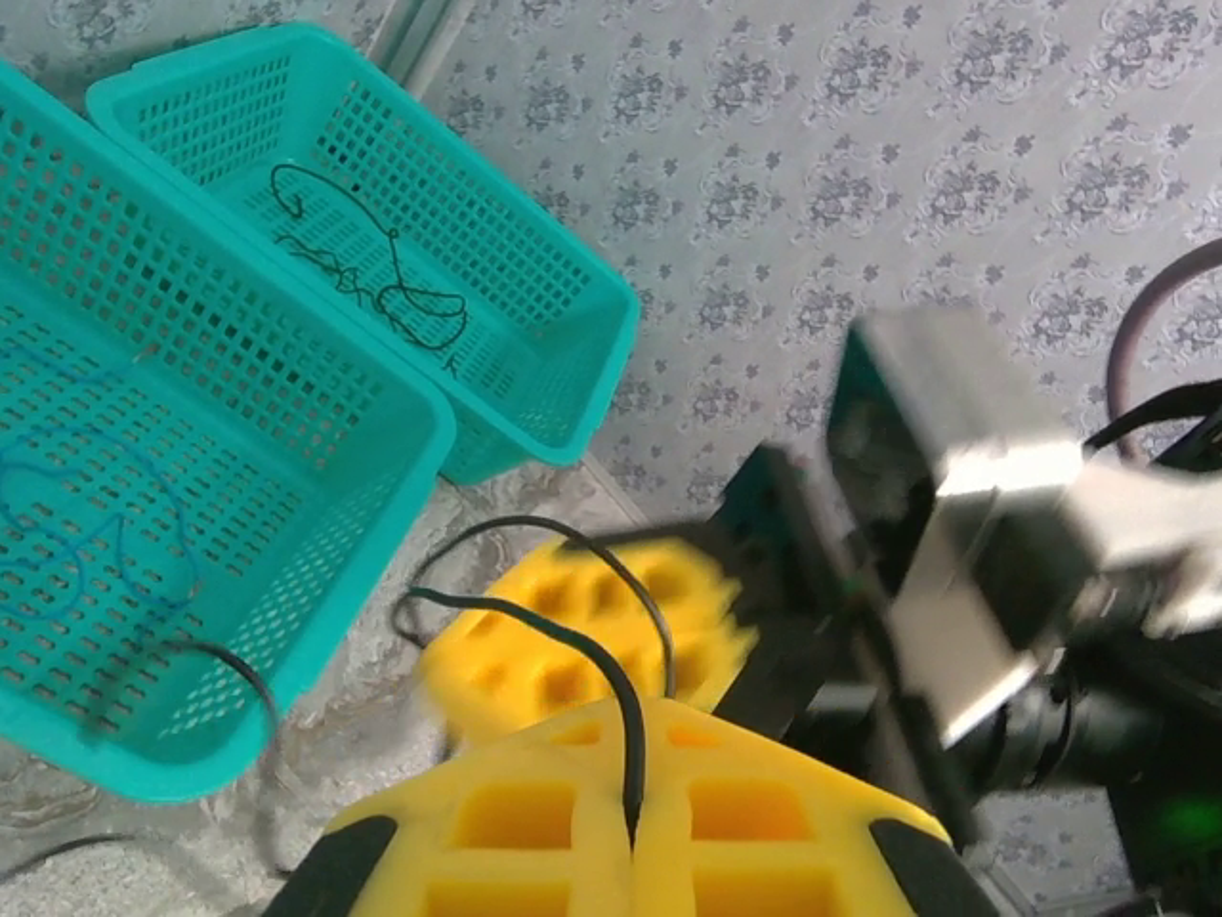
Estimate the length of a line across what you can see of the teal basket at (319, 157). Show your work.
Real size ≈ 36.3 cm
Edges: (202, 44), (591, 435)
Apparent size = √((591 − 202)² + (435 − 44)²) = 552 px
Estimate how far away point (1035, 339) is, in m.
0.547
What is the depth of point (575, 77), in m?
0.624
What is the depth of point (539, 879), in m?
0.058
